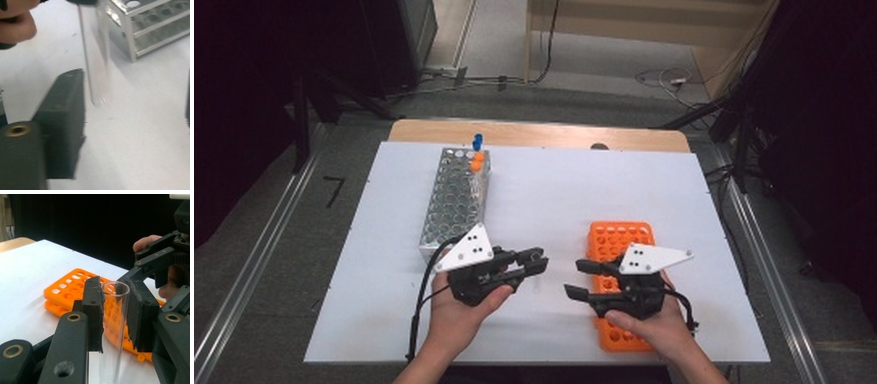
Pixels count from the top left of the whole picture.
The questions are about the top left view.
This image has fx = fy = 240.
From the viewpoint of this photo, point [10, 114] is 30.7 centimeters away.
Point [161, 160] has a depth from the camera of 22.0 centimeters.
The scene depth at point [31, 56] is 37.6 centimeters.
The scene depth at point [189, 30] is 31.5 centimeters.
The range from the camera to point [87, 111] is 27.9 centimeters.
The depth of point [88, 183] is 22.3 centimeters.
Point [87, 111] lies at a distance from point [31, 56] of about 15.0 centimeters.
